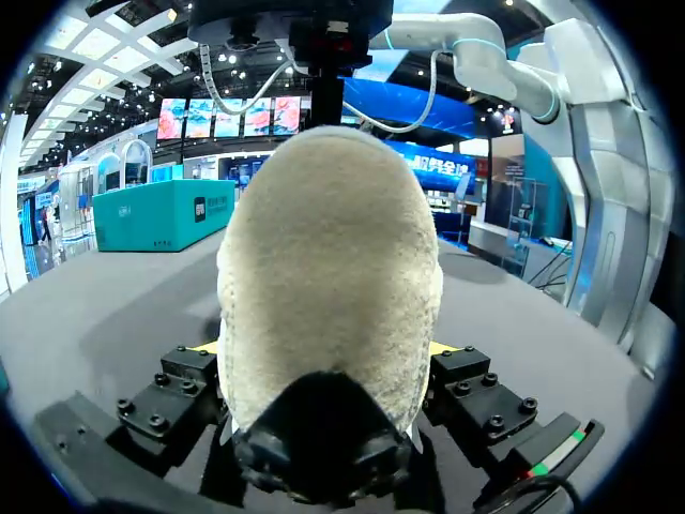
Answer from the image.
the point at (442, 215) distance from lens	2.379 m
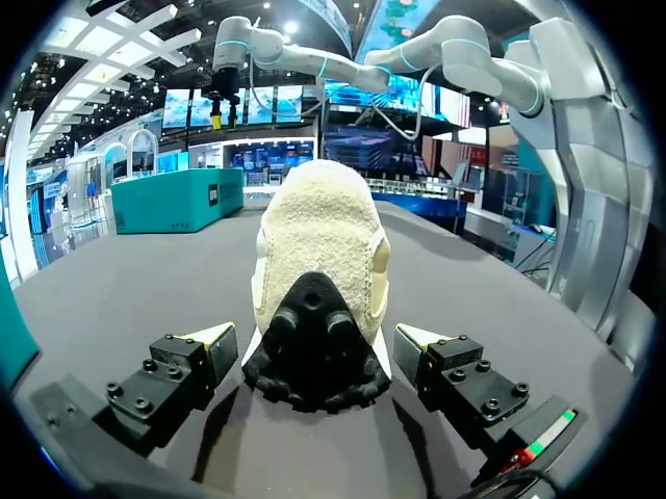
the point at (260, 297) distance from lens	0.095 m
